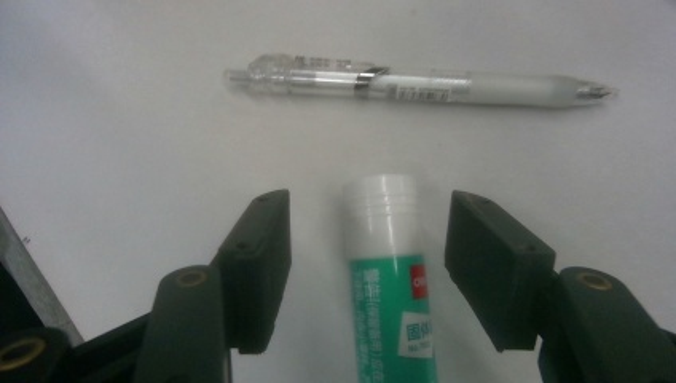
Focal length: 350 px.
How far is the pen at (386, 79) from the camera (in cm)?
13.7
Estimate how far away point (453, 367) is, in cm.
12.4
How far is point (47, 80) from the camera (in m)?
0.156
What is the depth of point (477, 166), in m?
0.135
